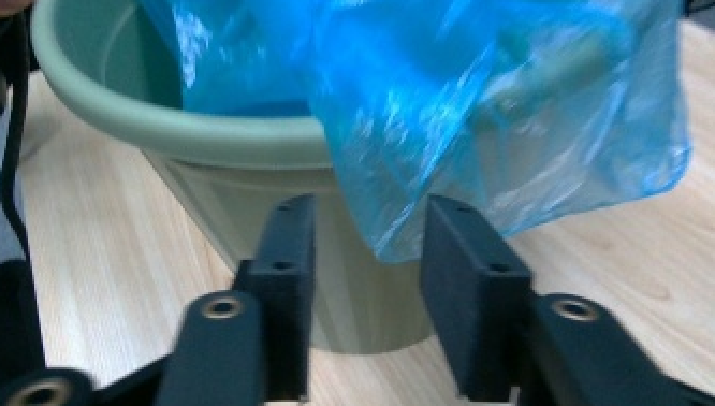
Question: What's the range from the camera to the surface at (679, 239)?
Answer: 310 mm

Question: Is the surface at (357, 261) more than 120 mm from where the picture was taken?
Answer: yes

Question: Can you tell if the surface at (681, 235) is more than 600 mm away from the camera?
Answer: no

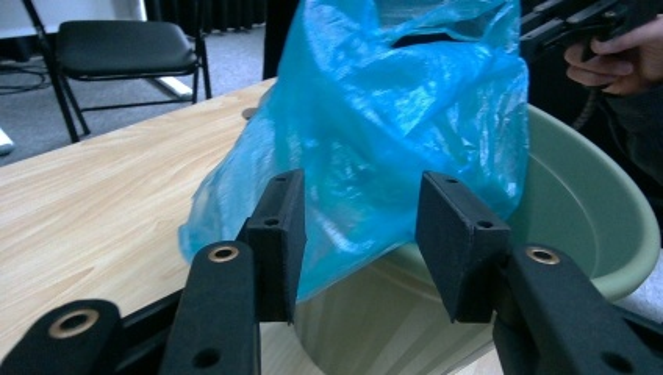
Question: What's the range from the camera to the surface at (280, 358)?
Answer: 282 mm

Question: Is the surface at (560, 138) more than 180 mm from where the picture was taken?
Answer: yes

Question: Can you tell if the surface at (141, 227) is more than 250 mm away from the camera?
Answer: yes

